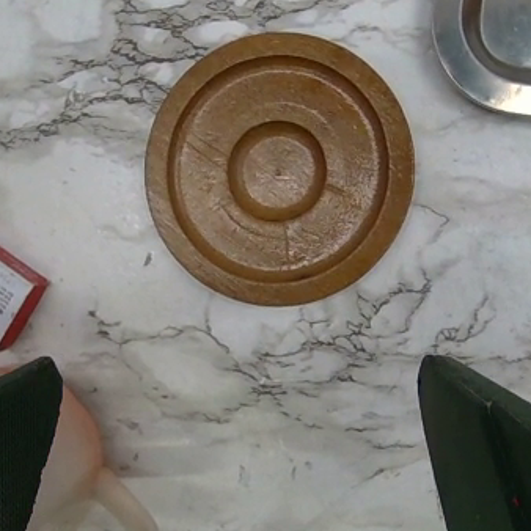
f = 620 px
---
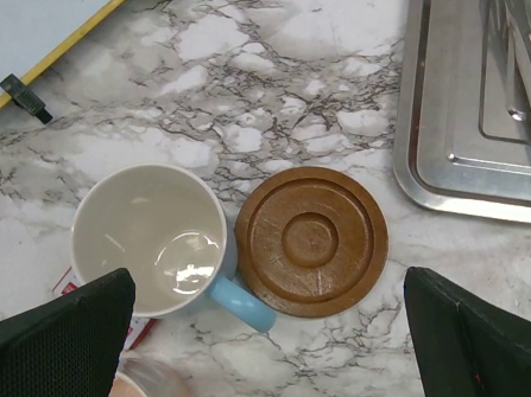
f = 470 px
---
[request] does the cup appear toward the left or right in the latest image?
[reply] left
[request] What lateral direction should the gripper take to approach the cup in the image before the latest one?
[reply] left
